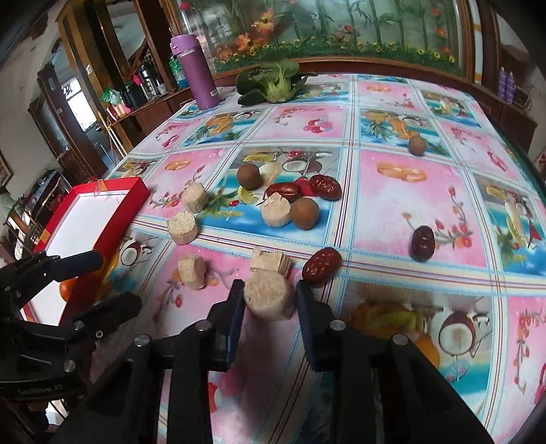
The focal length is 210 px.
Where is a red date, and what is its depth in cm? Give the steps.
Location: (321, 265)
Edge pixels: (311, 256), (333, 277)
Apparent span = √((333 - 311)² + (277 - 256)²) = 30 px
Real span ≈ 1.9 cm
Distance = focal length × real span / apparent span = 210 × 1.9 / 30 = 13.3 cm
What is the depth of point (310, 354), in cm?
7.0
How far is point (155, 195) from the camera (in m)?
0.244
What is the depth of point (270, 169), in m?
0.216
